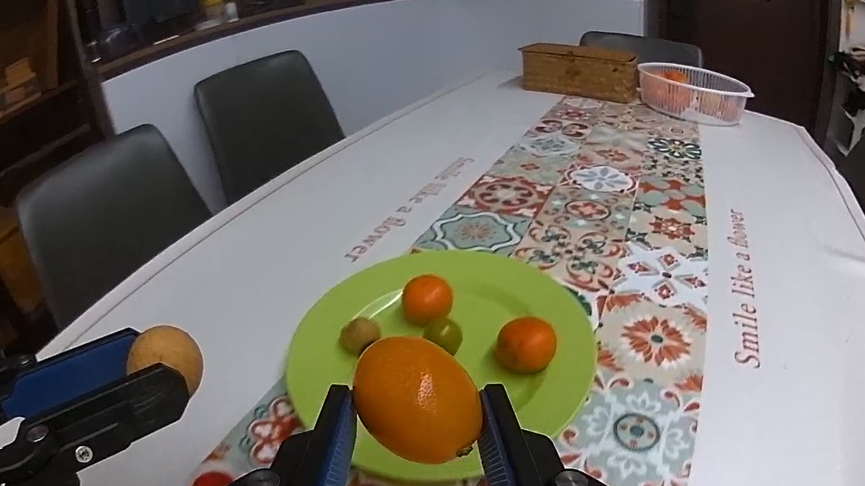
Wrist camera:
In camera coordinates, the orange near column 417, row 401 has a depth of 10.3 cm.
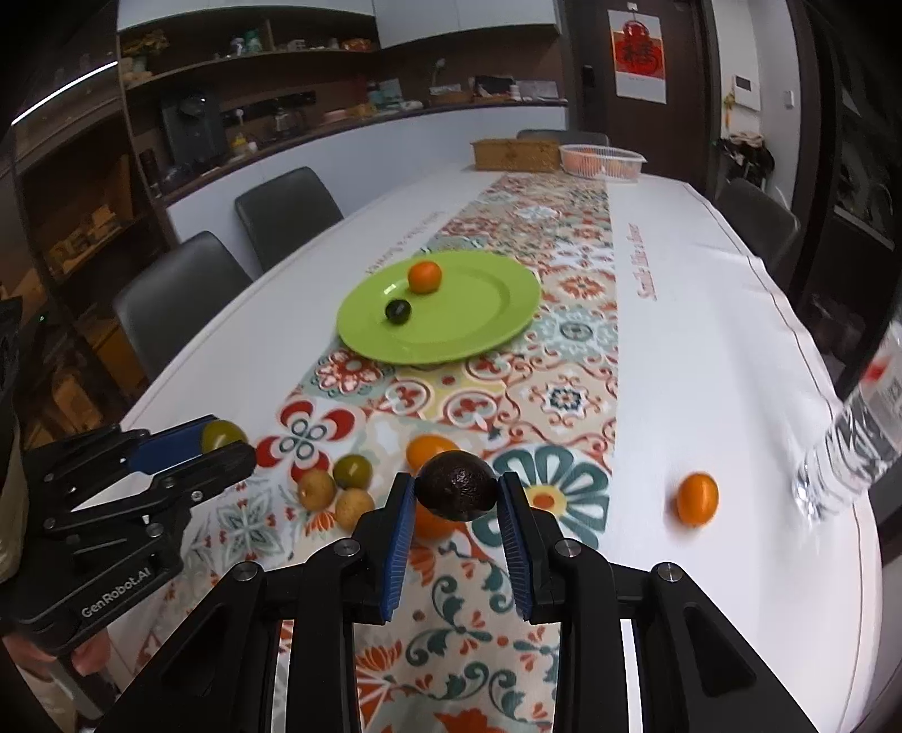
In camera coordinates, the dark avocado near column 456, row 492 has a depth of 11.0 cm.
